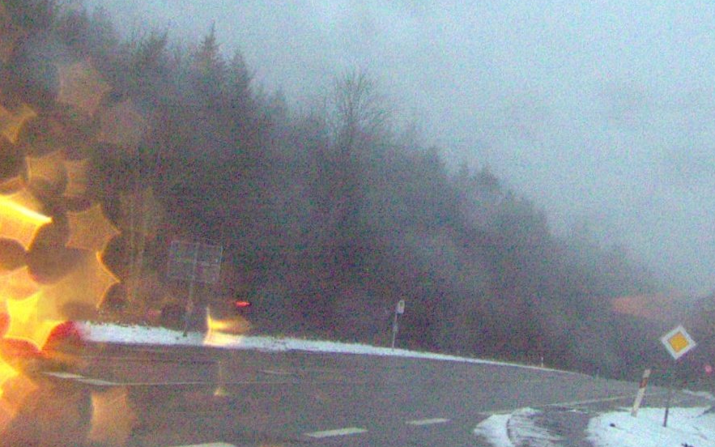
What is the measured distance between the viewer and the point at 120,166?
3250cm

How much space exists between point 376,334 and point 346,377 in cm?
3205

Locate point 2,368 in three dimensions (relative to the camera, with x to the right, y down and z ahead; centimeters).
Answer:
(-533, 211, 1207)

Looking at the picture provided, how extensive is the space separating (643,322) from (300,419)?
32.5 ft

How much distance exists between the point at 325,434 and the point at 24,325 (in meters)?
5.21

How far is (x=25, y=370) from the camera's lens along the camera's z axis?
484 inches

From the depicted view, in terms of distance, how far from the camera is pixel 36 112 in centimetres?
3734

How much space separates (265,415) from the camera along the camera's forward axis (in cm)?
1108

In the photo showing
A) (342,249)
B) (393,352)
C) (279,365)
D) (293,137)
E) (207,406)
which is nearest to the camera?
(207,406)

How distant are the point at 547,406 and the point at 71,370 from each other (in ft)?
34.4

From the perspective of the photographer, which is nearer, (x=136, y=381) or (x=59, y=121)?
(x=136, y=381)

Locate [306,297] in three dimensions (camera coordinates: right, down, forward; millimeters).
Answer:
(-3483, 5006, 55315)

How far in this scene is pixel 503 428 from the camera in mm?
12906

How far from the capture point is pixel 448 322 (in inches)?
2652

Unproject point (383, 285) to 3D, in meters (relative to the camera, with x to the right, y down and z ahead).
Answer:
(2.13, 4.92, 64.80)

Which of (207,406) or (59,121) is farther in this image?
(59,121)

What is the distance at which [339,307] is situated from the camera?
54306 millimetres

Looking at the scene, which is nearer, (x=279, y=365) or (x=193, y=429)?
(x=193, y=429)

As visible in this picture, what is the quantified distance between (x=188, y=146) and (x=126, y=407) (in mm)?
25194

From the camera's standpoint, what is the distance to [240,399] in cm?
1237

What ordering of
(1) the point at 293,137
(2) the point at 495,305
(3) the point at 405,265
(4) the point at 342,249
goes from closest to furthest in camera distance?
(1) the point at 293,137 → (4) the point at 342,249 → (3) the point at 405,265 → (2) the point at 495,305

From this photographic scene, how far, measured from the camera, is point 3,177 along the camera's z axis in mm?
35148

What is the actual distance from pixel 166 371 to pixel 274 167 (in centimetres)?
2411
